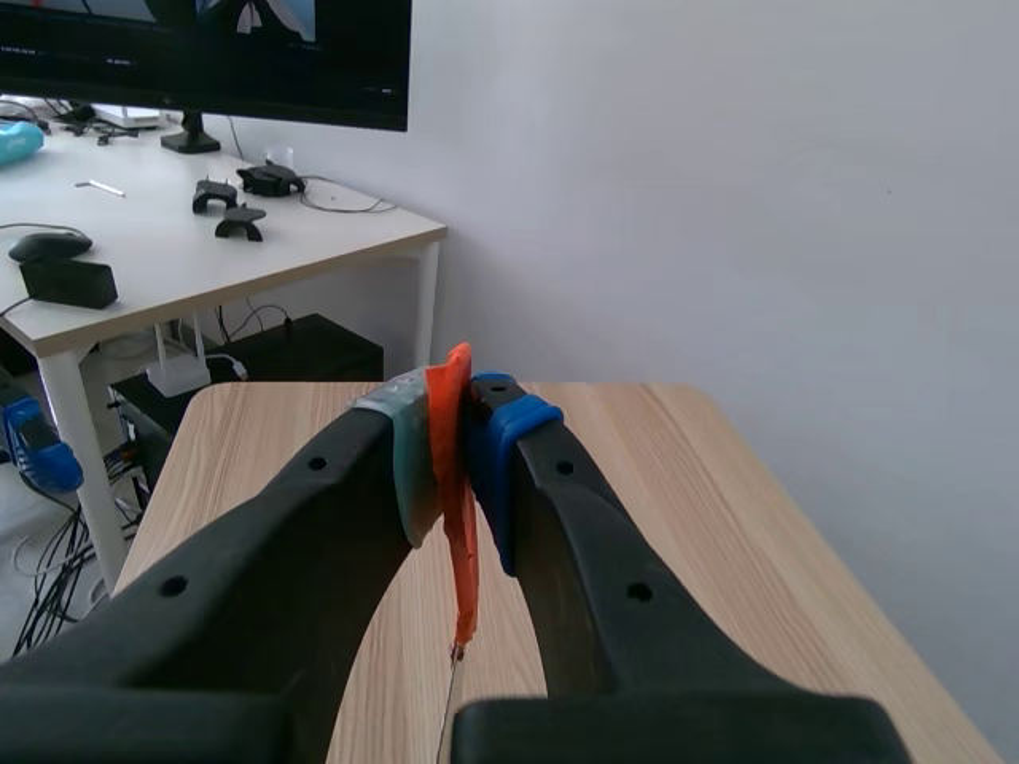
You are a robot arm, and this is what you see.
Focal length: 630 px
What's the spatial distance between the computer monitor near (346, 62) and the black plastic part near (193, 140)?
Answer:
68.9 cm.
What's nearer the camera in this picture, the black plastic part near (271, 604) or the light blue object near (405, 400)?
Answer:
The black plastic part.
